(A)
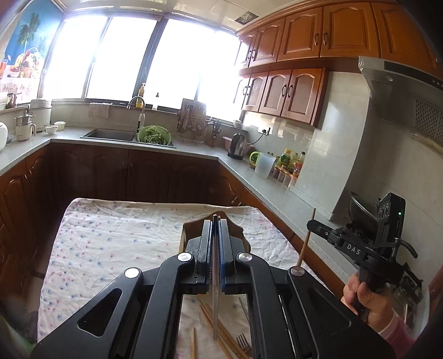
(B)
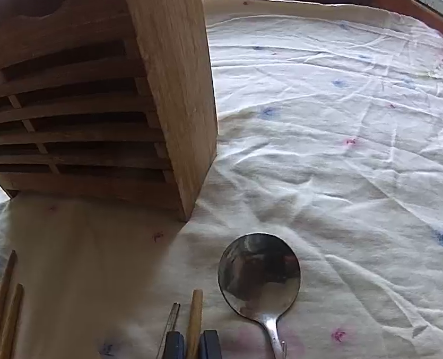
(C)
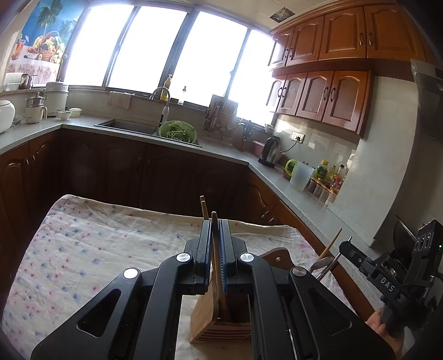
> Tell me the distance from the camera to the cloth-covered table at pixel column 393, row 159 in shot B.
0.18 m
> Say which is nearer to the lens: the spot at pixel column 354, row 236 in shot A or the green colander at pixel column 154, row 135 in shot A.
the spot at pixel column 354, row 236 in shot A
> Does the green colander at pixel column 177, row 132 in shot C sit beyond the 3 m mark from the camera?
no
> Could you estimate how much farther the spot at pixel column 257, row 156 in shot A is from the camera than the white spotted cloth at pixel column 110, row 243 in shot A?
0.79 m
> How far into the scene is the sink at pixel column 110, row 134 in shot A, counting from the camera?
1.36 m
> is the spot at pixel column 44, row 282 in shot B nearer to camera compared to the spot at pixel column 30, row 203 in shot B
yes
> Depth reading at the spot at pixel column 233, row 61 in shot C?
1.53 m
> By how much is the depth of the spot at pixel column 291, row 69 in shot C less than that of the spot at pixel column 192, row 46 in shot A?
0.40 m
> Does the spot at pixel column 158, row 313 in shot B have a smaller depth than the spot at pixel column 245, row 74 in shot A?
yes
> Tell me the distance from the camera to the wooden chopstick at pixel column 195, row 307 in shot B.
0.13 m
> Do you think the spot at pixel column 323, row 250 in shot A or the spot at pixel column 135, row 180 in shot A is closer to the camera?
the spot at pixel column 323, row 250 in shot A
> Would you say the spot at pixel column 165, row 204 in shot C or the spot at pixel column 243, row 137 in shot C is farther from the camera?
the spot at pixel column 243, row 137 in shot C
